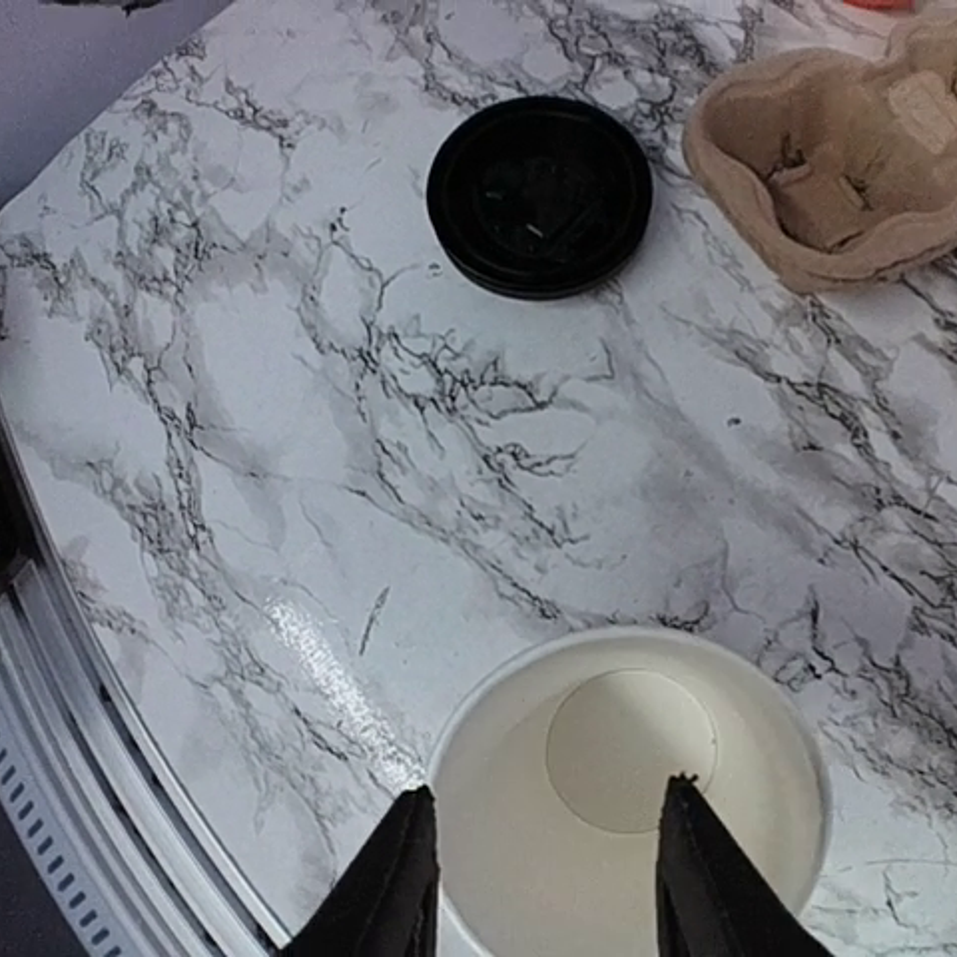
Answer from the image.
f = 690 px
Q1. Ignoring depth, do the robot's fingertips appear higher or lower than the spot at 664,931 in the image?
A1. higher

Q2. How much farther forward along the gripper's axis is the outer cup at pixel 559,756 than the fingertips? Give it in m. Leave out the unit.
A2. 0.10

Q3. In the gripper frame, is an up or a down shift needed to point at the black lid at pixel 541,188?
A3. up

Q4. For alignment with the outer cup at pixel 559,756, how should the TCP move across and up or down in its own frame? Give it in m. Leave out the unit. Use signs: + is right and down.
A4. [0.01, 0.11]

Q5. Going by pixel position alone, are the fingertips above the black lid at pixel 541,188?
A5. no

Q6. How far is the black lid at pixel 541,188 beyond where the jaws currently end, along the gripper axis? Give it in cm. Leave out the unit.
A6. 24

